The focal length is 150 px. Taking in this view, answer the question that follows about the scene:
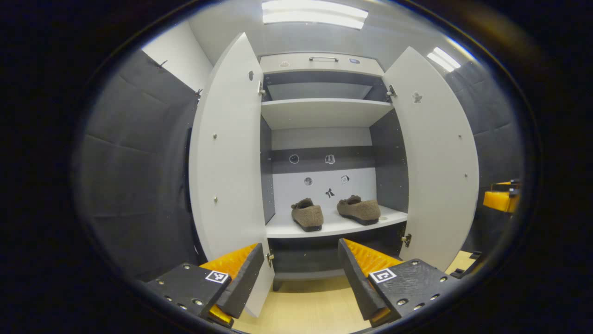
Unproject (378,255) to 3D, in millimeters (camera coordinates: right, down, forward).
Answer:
(72, 84, 93)

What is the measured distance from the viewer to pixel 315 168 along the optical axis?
2.229ft

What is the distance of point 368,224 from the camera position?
0.384 m

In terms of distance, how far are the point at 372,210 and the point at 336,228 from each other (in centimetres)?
12.7

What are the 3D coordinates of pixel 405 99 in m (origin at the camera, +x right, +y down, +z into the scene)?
(0.366, -0.264, 0.339)

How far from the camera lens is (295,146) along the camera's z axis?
26.86 inches

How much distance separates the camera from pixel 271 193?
631 mm

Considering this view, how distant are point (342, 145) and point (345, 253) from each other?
2.088 ft

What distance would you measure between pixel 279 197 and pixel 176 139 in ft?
2.895

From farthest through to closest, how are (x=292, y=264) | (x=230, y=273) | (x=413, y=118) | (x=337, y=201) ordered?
(x=337, y=201), (x=292, y=264), (x=413, y=118), (x=230, y=273)

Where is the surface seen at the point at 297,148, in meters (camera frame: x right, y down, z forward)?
(0.009, -0.114, 0.682)

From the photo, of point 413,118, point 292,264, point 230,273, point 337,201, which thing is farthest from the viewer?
point 337,201

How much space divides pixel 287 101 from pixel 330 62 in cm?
27.2

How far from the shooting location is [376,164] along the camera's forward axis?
0.669m

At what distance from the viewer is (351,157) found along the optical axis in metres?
0.683

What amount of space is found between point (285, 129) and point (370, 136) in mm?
441

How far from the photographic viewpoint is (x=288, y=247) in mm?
611

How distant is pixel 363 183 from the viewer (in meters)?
0.681

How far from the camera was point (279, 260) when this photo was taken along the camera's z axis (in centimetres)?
51.3

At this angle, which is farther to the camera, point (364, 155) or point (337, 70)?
point (364, 155)

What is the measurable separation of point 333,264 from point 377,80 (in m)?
0.874

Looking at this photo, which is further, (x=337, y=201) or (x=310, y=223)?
(x=337, y=201)

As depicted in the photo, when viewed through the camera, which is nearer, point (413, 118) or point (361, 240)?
point (413, 118)
